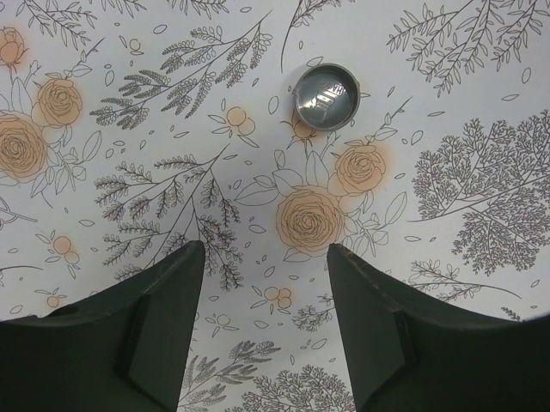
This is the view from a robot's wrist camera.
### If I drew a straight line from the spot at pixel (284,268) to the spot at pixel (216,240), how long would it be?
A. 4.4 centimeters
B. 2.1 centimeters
A

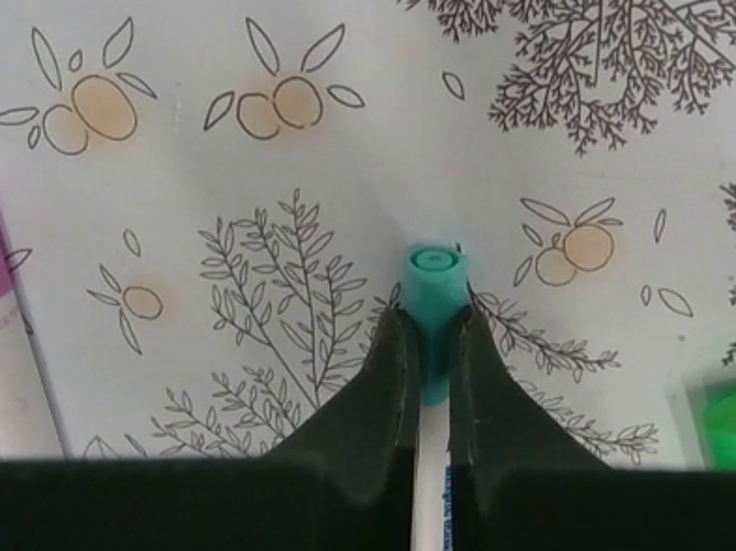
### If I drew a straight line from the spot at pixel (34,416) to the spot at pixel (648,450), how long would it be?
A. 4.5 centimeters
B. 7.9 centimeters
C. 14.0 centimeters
C

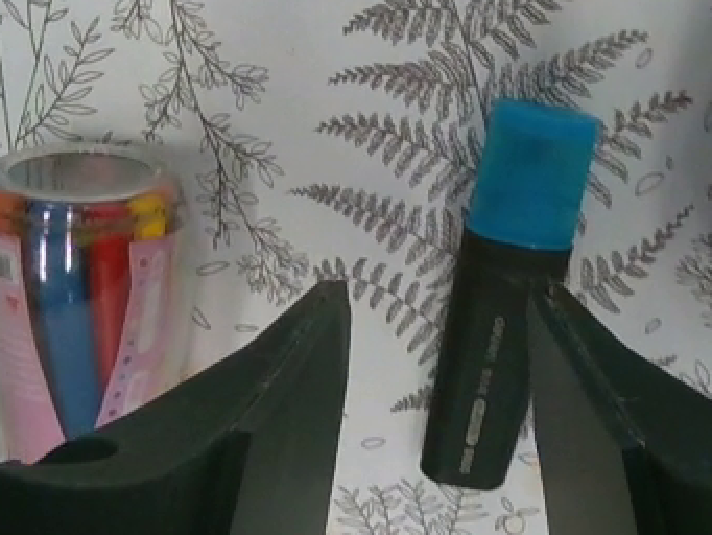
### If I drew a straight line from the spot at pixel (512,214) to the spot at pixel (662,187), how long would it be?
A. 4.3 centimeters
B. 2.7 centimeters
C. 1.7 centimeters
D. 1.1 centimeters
A

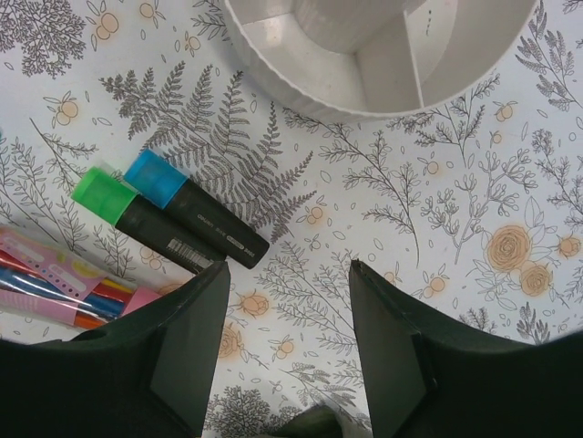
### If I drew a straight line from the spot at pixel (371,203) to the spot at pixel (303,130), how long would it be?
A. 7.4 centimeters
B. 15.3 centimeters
A

